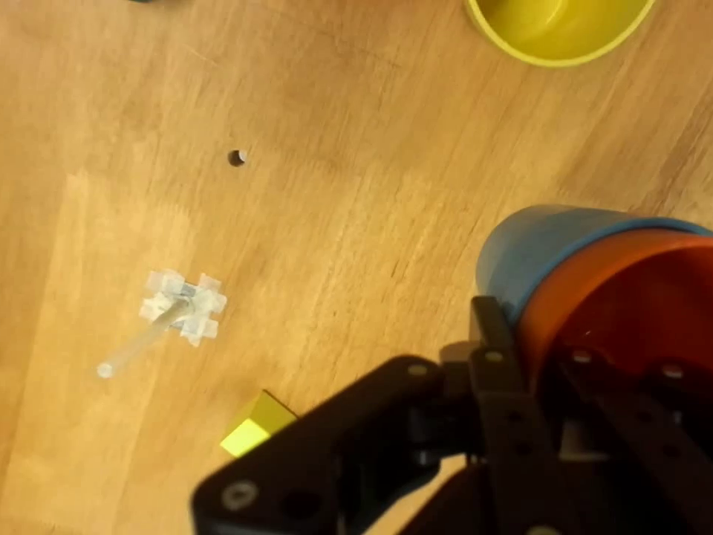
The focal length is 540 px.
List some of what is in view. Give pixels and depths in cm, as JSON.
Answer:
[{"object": "orange-red cup", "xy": [698, 311], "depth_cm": 17.2}]

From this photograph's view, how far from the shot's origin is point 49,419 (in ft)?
1.257

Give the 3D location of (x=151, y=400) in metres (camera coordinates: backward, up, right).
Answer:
(-0.374, -0.088, -0.135)

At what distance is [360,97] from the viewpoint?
0.298m

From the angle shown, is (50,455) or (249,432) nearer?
(249,432)

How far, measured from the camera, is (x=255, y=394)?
1.206 ft

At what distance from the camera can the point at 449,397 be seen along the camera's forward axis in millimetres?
119

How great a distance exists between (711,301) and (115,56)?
300mm

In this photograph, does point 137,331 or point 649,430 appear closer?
point 649,430

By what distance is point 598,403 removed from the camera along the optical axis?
0.098 meters

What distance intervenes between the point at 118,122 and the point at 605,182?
27.5 cm

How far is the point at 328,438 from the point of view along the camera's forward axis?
0.098 meters

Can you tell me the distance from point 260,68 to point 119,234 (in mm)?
129

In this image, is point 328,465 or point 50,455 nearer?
point 328,465

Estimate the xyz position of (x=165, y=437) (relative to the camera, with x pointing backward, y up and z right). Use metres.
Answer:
(-0.384, -0.116, -0.129)

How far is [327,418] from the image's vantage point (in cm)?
10.4

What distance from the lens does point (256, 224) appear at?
0.327 metres

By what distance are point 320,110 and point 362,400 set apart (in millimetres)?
224
